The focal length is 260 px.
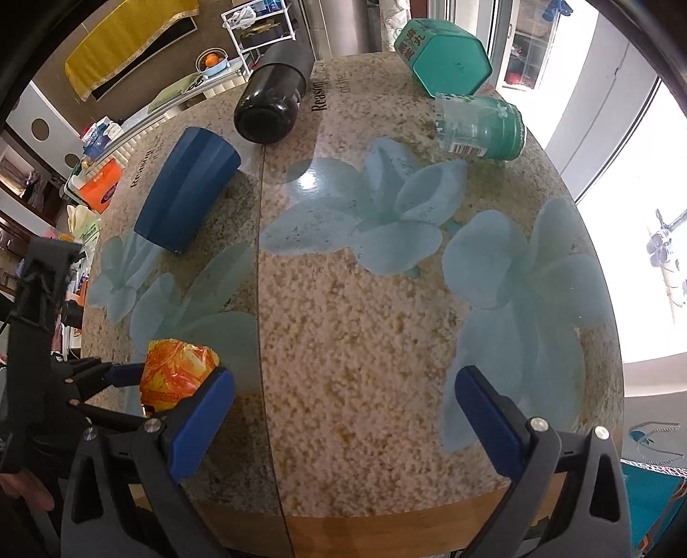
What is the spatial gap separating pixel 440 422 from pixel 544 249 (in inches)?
6.71

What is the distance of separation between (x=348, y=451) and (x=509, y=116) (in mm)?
298

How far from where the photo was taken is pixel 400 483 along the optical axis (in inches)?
5.88

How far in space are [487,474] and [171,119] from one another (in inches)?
26.91

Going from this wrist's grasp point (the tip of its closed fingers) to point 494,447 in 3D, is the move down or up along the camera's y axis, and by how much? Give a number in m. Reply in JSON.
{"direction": "down", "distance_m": 0.018}

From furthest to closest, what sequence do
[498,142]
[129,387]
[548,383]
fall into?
[129,387] → [498,142] → [548,383]

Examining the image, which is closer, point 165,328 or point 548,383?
point 548,383

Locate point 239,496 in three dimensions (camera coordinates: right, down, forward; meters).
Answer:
(-0.089, 0.171, 0.158)

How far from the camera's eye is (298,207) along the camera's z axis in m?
0.224

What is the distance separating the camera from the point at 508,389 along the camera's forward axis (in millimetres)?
158

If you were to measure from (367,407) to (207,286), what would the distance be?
6.68 inches

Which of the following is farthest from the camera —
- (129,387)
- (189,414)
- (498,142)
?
(129,387)

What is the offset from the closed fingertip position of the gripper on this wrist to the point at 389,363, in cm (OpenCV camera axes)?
(2.9, 1.3, 4.7)

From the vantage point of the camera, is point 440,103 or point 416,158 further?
point 416,158

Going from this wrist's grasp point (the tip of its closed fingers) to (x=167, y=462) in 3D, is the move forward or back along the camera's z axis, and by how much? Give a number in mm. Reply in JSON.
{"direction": "back", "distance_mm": 77}

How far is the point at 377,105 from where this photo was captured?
0.845ft

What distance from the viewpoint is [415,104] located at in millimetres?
251

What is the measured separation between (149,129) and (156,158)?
1627 millimetres

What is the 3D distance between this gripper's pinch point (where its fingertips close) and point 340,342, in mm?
57

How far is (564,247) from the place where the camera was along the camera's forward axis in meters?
0.180

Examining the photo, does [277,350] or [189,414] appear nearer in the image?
[189,414]

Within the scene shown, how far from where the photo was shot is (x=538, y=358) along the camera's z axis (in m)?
0.160

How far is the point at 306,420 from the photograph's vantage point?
0.172 meters

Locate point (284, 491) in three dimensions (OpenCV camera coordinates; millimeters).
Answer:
(-47, 153, 156)

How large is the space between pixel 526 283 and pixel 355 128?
229mm

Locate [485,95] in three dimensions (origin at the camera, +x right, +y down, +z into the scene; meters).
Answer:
(0.192, -0.272, 0.250)

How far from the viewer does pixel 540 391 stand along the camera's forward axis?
152mm
